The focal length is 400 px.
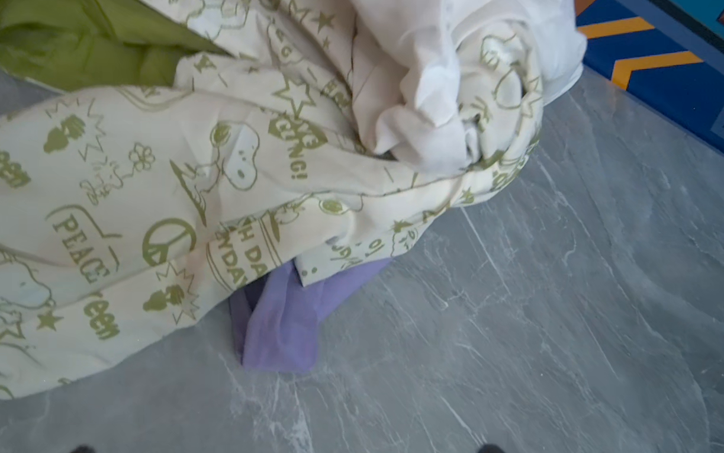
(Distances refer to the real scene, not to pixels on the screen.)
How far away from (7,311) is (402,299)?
0.25m

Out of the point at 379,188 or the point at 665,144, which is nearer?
the point at 379,188

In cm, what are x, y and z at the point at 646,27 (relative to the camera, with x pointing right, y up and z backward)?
(33.5, 22.3, -56.1)

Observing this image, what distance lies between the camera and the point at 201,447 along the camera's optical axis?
0.21m

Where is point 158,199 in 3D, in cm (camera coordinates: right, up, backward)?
(-11.5, 1.4, -20.8)

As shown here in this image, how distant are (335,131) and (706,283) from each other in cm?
49.9

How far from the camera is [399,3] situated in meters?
0.19

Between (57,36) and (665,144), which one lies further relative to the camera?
(665,144)

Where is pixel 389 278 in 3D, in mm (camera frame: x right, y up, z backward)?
(19, -38, -313)

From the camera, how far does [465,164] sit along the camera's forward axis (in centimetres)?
20.4

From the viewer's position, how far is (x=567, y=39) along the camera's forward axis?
0.25 metres

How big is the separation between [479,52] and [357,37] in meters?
0.07

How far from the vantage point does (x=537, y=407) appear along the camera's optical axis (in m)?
0.34

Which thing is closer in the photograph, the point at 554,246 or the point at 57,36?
the point at 57,36

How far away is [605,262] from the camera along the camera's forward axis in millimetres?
447

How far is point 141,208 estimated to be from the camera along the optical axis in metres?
0.20

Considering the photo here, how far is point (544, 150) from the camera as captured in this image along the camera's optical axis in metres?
0.46

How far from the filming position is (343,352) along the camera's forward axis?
0.28 m

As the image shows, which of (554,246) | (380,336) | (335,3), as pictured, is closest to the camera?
(335,3)

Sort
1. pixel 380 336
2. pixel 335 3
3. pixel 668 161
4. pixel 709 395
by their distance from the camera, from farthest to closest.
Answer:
pixel 668 161 → pixel 709 395 → pixel 380 336 → pixel 335 3

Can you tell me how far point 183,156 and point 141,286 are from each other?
7.0 centimetres

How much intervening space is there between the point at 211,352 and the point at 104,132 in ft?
0.44

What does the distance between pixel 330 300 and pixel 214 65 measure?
0.16m
